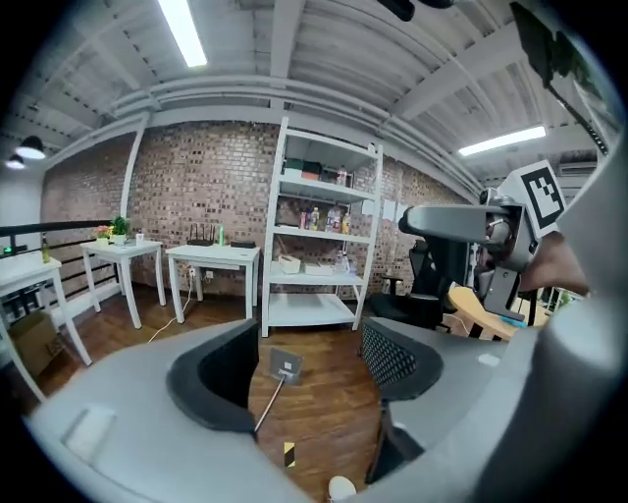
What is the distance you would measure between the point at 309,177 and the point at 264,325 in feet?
4.434

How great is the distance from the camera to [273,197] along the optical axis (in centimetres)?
107.3

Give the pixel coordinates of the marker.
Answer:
(287,454)

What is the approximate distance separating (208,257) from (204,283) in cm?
84.3

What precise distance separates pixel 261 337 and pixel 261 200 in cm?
146.2

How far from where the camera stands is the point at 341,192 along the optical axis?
1239 millimetres

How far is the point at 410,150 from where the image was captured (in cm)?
201.5

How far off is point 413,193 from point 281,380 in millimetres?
2963

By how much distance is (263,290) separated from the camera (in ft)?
3.796

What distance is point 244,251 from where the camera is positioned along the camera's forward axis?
140.1cm

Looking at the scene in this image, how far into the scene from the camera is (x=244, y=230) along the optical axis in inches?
65.00

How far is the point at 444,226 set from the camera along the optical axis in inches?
4.01

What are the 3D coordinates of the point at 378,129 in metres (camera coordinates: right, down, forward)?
(0.861, -1.575, 1.568)

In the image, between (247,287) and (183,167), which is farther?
(183,167)

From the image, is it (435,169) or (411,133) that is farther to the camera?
(435,169)

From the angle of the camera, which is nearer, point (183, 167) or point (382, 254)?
point (183, 167)

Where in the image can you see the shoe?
(341, 487)

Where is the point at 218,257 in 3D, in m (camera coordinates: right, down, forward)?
(-0.775, 0.086, 1.082)

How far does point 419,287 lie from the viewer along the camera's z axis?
109.8 cm

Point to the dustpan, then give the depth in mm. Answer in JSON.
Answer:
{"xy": [284, 366], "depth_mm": 849}
